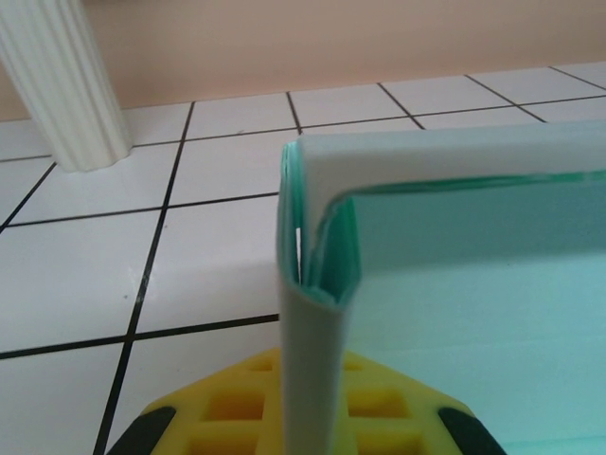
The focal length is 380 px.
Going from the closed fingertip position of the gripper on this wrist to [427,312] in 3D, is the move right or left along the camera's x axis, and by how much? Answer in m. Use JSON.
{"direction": "right", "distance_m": 0.028}

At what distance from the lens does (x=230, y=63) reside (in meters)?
0.412

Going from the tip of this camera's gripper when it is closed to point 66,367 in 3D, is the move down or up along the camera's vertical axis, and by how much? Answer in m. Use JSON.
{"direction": "down", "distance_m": 0.022}

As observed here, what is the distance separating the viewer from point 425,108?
1.125ft

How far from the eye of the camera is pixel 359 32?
41.0 cm

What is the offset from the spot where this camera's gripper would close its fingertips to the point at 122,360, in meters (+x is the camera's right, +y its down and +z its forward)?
(-0.074, 0.019, 0.058)

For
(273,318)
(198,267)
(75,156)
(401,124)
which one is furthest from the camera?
(401,124)

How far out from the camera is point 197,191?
0.252 metres

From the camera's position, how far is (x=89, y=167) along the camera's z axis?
0.280m

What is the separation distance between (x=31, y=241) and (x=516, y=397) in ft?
0.823

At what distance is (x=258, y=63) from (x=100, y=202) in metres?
0.251

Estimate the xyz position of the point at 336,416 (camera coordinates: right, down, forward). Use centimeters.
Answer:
(0.6, 3.1, 6.1)

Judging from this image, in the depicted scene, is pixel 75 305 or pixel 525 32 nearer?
pixel 75 305

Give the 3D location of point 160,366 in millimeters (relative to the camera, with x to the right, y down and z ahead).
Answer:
(-56, 54, 148)

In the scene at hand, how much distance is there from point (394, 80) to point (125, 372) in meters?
0.416

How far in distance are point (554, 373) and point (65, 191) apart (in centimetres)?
29.3

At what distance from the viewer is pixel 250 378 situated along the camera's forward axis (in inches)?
2.90

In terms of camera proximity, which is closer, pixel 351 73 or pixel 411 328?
pixel 411 328

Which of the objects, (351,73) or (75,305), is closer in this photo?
(75,305)

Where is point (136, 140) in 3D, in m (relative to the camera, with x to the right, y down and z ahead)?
(-0.143, -0.077, 0.323)

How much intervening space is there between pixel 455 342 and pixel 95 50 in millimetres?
289

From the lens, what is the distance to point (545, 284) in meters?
0.084

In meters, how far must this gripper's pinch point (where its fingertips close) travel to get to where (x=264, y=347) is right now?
0.063

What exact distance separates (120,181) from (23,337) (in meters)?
0.133

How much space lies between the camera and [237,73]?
1.373 feet

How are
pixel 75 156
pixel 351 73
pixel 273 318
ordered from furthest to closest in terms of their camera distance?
pixel 351 73
pixel 75 156
pixel 273 318

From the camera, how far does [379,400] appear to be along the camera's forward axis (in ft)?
0.232
